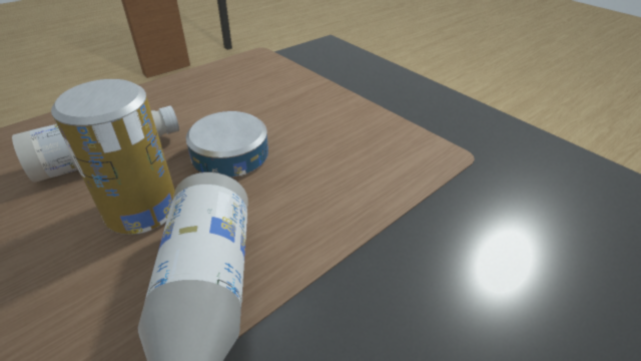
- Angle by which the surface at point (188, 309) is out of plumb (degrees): 63°
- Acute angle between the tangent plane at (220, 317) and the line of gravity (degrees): 35°
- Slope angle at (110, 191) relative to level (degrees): 90°
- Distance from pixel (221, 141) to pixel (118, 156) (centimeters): 12.1 centimeters
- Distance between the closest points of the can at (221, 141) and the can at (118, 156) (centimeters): 3.6 centimeters
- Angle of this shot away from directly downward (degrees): 50°
